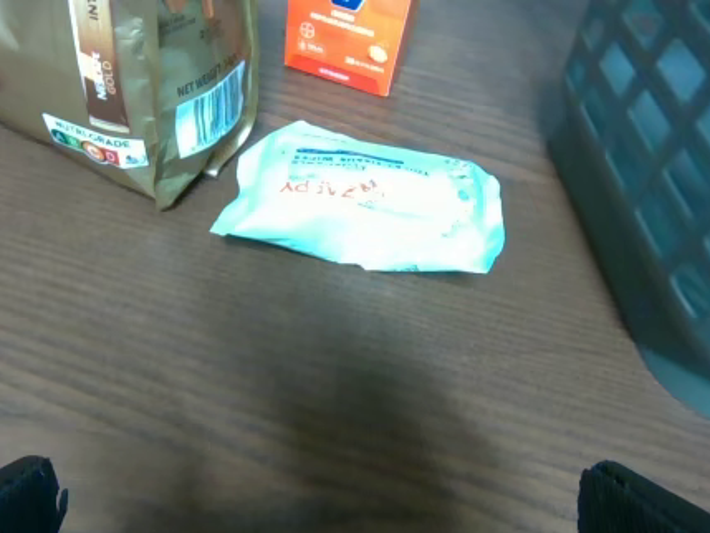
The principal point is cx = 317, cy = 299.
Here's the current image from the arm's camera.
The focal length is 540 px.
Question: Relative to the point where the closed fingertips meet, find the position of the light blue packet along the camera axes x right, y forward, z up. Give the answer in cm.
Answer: (2.9, 13.9, 7.4)

